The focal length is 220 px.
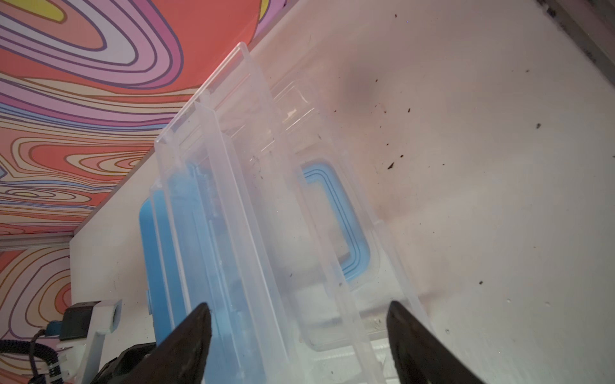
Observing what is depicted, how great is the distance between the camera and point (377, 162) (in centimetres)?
22.4

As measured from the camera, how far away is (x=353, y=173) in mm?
236

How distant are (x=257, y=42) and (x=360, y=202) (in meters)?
0.281

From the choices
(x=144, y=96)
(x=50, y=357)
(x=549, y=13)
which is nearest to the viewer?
(x=549, y=13)

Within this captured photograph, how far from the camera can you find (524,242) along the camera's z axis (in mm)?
164

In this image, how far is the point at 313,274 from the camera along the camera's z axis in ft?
0.824

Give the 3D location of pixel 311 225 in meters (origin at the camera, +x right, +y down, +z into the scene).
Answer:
(0.019, 0.038, 0.257)

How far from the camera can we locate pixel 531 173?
0.165 meters

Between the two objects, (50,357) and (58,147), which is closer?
(50,357)

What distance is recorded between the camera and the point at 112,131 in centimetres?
43.6

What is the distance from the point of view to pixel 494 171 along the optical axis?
17.6cm

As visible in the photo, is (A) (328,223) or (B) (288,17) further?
(B) (288,17)

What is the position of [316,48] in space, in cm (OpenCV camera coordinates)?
(2.7, -17.1, 27.3)

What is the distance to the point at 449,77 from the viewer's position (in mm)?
197

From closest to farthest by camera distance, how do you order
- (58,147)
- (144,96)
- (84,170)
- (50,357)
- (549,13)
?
1. (549,13)
2. (50,357)
3. (144,96)
4. (58,147)
5. (84,170)

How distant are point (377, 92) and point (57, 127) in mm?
548

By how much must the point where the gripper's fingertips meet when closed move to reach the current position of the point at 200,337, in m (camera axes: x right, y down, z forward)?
(-0.036, 0.003, -0.011)

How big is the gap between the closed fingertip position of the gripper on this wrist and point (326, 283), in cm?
15.9

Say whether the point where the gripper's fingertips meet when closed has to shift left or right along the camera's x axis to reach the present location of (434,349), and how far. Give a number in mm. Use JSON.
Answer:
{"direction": "right", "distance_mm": 44}

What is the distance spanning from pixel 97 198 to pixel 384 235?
773 mm

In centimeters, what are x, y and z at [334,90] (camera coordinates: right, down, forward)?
(4.7, -11.4, 25.6)

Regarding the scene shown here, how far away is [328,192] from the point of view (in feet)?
0.819

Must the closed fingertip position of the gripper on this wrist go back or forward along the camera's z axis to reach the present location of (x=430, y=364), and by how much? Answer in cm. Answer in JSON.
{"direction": "back", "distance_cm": 3.0}

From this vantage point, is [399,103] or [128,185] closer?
[399,103]

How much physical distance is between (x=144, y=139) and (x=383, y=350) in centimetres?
56.5

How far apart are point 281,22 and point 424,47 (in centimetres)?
20.1

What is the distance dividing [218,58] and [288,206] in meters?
0.282
